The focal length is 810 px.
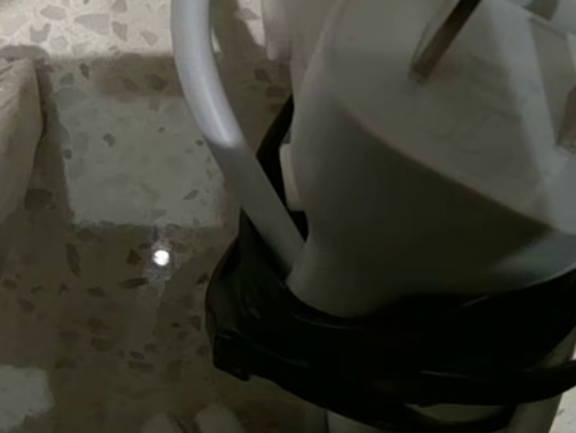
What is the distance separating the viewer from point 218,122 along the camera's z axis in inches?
3.96

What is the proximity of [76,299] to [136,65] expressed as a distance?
1.85 inches

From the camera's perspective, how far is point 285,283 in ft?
0.35

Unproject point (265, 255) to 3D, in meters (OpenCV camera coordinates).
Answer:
(-0.003, 0.005, 0.109)

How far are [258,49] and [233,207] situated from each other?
29 mm

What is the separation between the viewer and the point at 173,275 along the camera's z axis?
148 mm

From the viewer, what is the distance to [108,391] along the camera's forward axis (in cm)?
16.0

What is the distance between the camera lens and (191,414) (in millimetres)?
164

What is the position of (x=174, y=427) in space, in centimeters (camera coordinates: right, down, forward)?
(-2.2, 4.1, 16.2)

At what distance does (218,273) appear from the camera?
11.7 centimetres

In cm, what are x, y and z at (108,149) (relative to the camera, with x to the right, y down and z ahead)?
(-3.0, -1.1, 13.4)

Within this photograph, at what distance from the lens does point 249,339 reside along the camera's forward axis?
0.355ft

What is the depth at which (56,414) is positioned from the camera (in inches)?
6.39

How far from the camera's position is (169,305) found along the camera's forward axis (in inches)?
5.93
